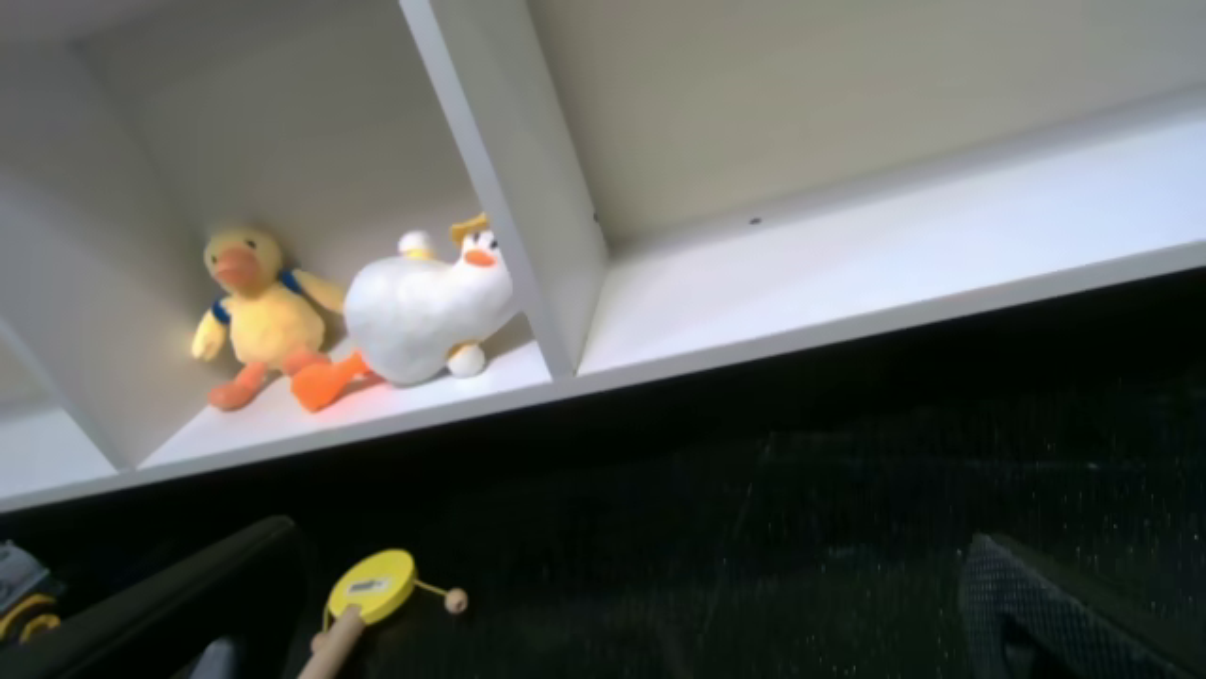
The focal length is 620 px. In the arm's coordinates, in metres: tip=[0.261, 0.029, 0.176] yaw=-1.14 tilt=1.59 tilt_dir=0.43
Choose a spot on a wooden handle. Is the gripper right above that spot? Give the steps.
Wooden handle: pixel (334, 644)
Spot straight below the gripper: below the image
Offset right in the image ≈ -0.198 m
Offset up in the image ≈ 0.132 m
Image right, in the arm's axes = (cos(yaw), sin(yaw)) = (cos(-1.14), sin(-1.14)) = (0.418, -0.909)
Image up, in the arm's axes = (-sin(yaw), cos(yaw)) = (0.909, 0.418)
Move = offset right × image right + offset up × image up = -0.198 × (0.418, -0.909) + 0.132 × (0.909, 0.418) = (0.037, 0.235) m
Goal = tip + move = (0.261, 0.029) + (0.037, 0.235) = (0.298, 0.264) m
Distance to move = √(0.037² + 0.235²) = 0.238 m
Lined up (within 0.02 m)? 0.238 ≥ 0.02, so no
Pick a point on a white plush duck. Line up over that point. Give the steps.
White plush duck: pixel (424, 308)
Spot straight below the gripper: below the image
Offset right in the image ≈ -0.117 m
Offset up in the image ≈ 0.238 m
Image right, in the arm's axes = (cos(yaw), sin(yaw)) = (cos(-1.14), sin(-1.14)) = (0.418, -0.909)
Image up, in the arm's axes = (-sin(yaw), cos(yaw)) = (0.909, 0.418)
Move = offset right × image right + offset up × image up = -0.117 × (0.418, -0.909) + 0.238 × (0.909, 0.418) = (0.167, 0.206) m
Goal = tip + move = (0.261, 0.029) + (0.167, 0.206) = (0.428, 0.235) m
Distance to move = √(0.167² + 0.206²) = 0.265 m
Lined up before the move (within 0.02 m)? 0.265 ≥ 0.02, so no
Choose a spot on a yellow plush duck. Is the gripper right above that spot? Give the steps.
Yellow plush duck: pixel (264, 315)
Spot straight below the gripper: below the image
Offset right in the image ≈ -0.273 m
Offset up in the image ≈ 0.326 m
Image right, in the arm's axes = (cos(yaw), sin(yaw)) = (cos(-1.14), sin(-1.14)) = (0.418, -0.909)
Image up, in the arm's axes = (-sin(yaw), cos(yaw)) = (0.909, 0.418)
Move = offset right × image right + offset up × image up = -0.273 × (0.418, -0.909) + 0.326 × (0.909, 0.418) = (0.182, 0.384) m
Goal = tip + move = (0.261, 0.029) + (0.182, 0.384) = (0.443, 0.413) m
Distance to move = √(0.182² + 0.384²) = 0.425 m
Lined up (within 0.02 m)? 0.425 ≥ 0.02, so no
